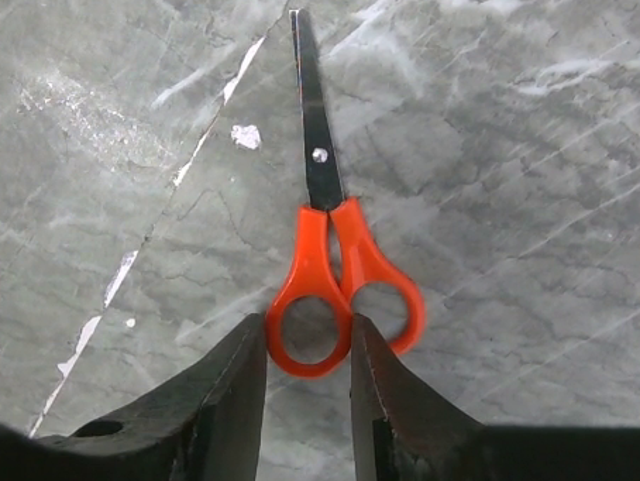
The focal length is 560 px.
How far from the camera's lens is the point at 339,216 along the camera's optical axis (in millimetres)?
140

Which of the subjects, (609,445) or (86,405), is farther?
(86,405)

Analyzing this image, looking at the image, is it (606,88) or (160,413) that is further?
(606,88)

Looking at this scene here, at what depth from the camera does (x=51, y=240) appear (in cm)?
14.4

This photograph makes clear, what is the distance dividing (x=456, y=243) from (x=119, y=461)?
4.46 inches

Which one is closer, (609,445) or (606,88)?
(609,445)

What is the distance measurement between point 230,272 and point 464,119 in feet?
0.233

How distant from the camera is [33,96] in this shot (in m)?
0.132

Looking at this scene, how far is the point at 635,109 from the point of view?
0.134 meters

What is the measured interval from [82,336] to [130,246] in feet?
0.103

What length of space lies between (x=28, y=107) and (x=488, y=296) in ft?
0.411

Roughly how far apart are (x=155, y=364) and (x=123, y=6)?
0.305 feet

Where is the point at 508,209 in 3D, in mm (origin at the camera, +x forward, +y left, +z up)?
(142, -48, 8)

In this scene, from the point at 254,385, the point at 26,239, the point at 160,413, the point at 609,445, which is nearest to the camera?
the point at 609,445

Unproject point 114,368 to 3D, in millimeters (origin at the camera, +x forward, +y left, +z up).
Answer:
(157, 58, -37)

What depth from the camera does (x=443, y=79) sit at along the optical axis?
0.131 m

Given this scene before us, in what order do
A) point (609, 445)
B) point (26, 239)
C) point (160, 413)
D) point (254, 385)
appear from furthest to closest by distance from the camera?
point (26, 239), point (254, 385), point (160, 413), point (609, 445)

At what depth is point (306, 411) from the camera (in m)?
0.162

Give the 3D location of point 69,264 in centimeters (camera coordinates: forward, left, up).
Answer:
(14.6, 6.6, -0.6)

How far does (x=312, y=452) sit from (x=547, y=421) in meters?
0.072

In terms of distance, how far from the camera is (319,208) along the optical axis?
140mm

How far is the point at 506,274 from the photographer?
14.8cm

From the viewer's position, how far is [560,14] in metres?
0.127
